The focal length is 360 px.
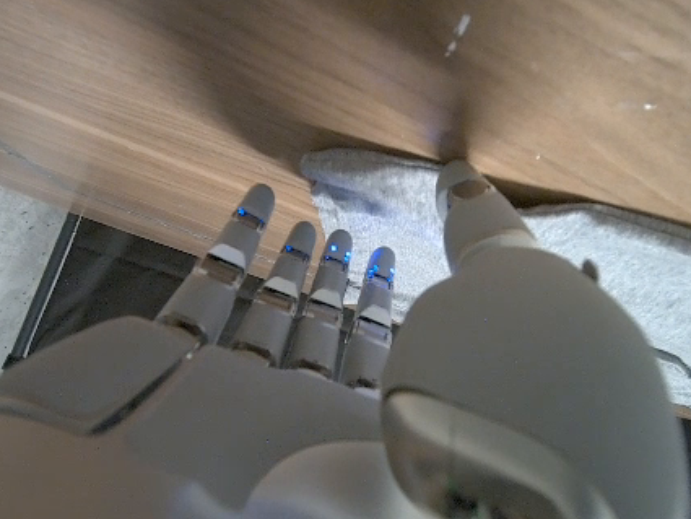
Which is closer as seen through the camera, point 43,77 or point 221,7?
point 221,7

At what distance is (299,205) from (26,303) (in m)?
0.74

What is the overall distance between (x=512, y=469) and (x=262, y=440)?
1.50 inches

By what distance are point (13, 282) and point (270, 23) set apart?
85.7 cm

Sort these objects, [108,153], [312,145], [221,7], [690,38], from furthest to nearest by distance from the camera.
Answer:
[108,153] → [312,145] → [221,7] → [690,38]

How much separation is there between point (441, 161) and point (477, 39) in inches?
2.31

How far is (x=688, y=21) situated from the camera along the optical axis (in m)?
0.08

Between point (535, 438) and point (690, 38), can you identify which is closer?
point (535, 438)

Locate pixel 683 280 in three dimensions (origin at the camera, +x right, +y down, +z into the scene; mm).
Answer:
(154, 9, 166)

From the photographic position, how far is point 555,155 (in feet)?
0.42

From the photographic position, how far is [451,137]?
0.449 feet

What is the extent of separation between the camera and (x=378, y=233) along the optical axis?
20.5cm

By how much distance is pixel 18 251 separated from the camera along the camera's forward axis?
27.58 inches

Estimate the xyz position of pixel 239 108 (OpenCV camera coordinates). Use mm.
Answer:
(-46, -61, 160)

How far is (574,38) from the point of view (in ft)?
0.29

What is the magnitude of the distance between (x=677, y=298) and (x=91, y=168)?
17.19 inches

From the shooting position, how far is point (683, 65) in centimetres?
8.8

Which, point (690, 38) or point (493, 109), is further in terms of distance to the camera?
point (493, 109)

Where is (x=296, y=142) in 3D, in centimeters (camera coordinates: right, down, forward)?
(-2.3, -5.1, 17.3)

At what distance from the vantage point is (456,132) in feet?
0.44

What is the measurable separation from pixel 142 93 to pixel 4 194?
0.71m

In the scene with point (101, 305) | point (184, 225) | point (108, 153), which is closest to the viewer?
point (108, 153)

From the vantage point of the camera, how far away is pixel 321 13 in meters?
0.10
